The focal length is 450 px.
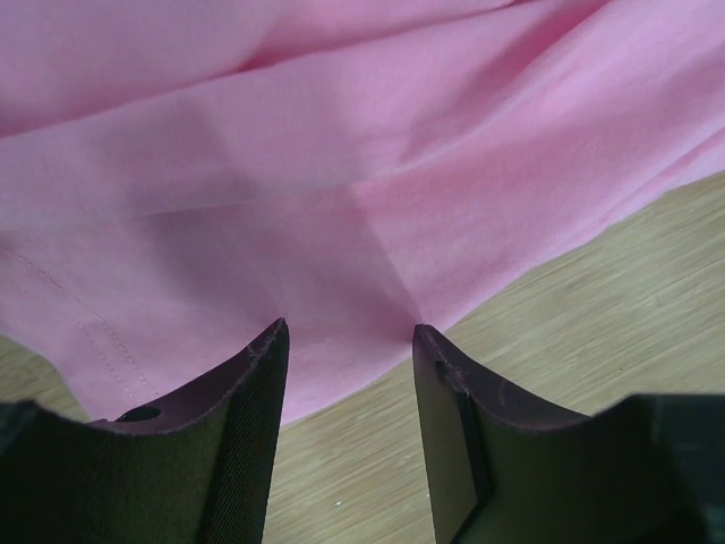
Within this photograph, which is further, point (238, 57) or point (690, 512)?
point (238, 57)

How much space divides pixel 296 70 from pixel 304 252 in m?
0.054

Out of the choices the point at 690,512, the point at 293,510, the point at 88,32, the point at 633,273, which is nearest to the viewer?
the point at 690,512

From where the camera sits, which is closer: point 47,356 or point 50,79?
point 50,79

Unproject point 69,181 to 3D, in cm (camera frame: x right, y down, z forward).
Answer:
(-7.3, -2.3, 11.0)

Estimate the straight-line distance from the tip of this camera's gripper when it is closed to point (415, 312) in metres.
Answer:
0.025

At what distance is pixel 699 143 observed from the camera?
0.492 ft

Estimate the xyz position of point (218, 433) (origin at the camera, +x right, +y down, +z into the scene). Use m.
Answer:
(-0.023, 0.025, 0.071)

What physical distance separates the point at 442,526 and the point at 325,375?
0.075 m

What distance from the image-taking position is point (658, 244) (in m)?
0.204

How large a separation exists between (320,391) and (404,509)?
0.140 metres

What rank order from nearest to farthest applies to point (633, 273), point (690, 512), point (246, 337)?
point (690, 512) < point (246, 337) < point (633, 273)

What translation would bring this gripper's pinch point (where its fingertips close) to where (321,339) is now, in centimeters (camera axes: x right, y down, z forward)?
(-1.2, 0.5, 0.8)

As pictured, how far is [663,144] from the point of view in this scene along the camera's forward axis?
0.145 metres

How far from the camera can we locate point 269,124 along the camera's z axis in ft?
0.374

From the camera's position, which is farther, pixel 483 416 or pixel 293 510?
pixel 293 510

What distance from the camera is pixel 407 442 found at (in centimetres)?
22.8

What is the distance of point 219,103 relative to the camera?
0.359 ft

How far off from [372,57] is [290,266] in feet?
0.215

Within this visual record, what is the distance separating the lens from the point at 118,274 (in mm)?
129

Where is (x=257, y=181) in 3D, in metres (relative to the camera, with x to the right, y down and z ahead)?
(-0.029, -0.026, 0.123)

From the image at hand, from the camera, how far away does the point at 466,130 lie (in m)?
0.130

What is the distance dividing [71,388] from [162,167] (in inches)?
3.22

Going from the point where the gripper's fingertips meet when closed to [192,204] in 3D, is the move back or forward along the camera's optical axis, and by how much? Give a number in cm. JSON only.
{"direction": "back", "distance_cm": 2.6}

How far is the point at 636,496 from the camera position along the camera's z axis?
0.125ft

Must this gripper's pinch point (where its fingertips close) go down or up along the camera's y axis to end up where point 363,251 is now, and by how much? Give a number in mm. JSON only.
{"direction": "up", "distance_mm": 26}

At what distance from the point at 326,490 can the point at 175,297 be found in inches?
5.72
